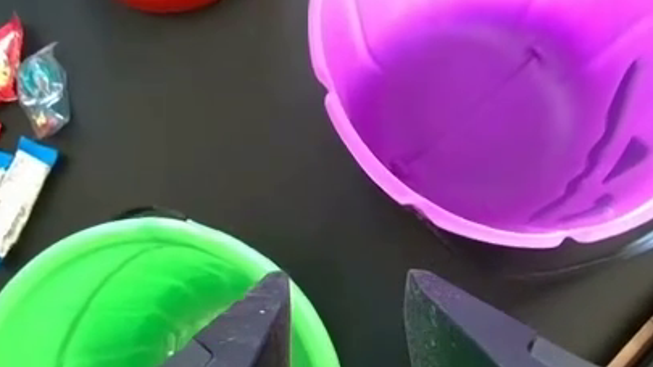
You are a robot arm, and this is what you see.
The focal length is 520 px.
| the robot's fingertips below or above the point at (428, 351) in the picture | Above. |
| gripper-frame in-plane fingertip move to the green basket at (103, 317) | Left by 0.126 m and down by 0.109 m. |
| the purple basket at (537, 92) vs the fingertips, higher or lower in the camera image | Higher. |
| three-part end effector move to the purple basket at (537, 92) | Right by 0.134 m, up by 0.007 m and forward by 0.235 m. |
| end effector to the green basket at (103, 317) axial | 0.159 m. |
